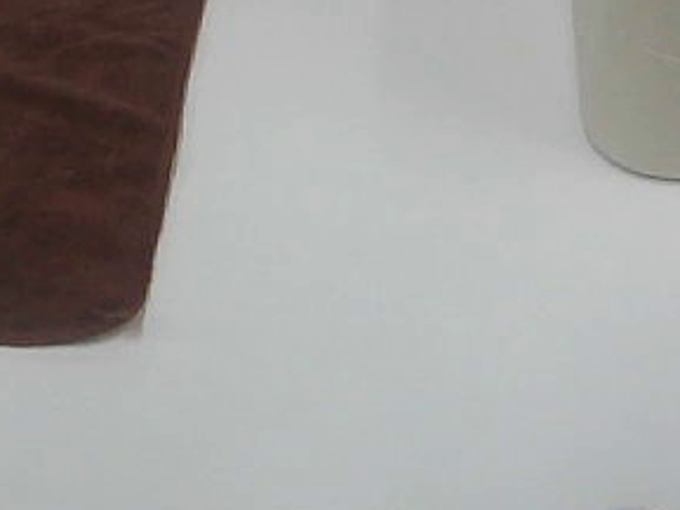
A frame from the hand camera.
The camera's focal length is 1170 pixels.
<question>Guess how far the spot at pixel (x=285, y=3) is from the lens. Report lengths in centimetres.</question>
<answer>The camera is separated from the spot at pixel (x=285, y=3) by 50 cm.</answer>
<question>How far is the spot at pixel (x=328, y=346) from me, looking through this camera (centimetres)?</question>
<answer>From the viewpoint of this photo, the spot at pixel (x=328, y=346) is 39 cm away.</answer>
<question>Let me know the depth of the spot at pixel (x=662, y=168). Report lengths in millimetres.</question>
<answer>The spot at pixel (x=662, y=168) has a depth from the camera of 446 mm.</answer>
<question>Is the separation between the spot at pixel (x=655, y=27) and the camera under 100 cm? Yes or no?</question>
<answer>Yes</answer>
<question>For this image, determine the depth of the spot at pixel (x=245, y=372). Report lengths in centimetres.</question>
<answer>The range from the camera to the spot at pixel (x=245, y=372) is 39 cm.</answer>
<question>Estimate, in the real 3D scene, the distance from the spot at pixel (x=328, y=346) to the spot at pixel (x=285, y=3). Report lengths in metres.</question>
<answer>A string stretched from the spot at pixel (x=328, y=346) to the spot at pixel (x=285, y=3) would measure 0.18 m.</answer>
